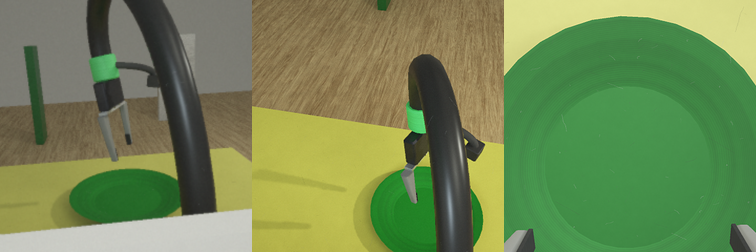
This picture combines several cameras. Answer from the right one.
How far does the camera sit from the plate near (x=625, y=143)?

approx. 10.4 inches

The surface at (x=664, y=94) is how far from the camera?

approx. 10.3 inches

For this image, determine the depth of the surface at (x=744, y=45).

approx. 10.3 inches

